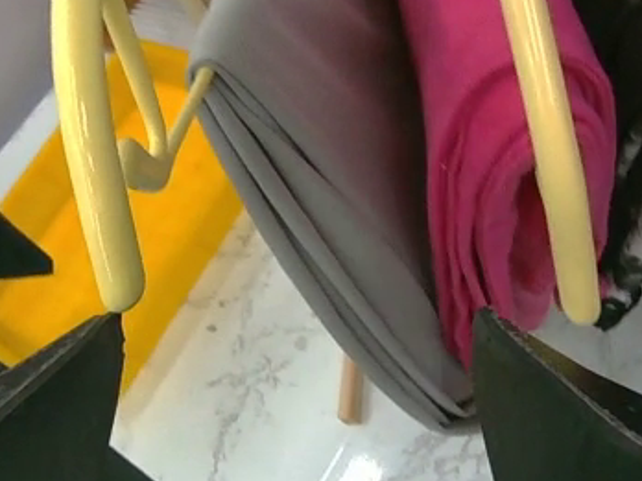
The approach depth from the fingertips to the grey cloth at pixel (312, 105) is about 4.2 inches.
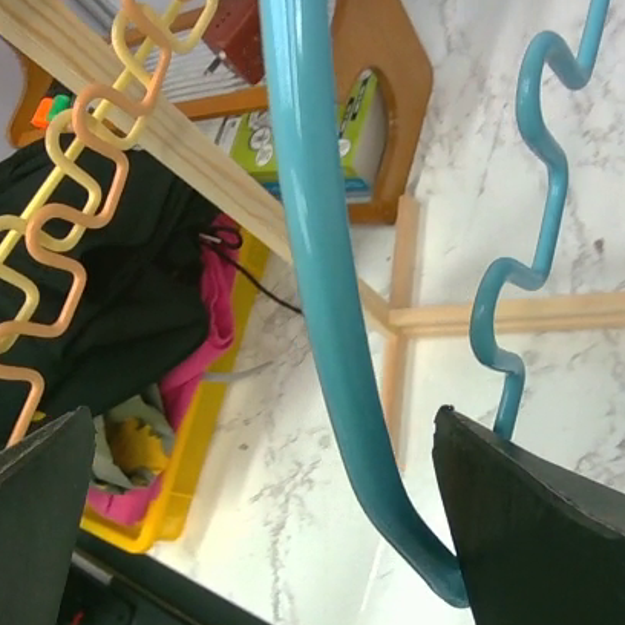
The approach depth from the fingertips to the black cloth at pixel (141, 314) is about 9.5 inches.
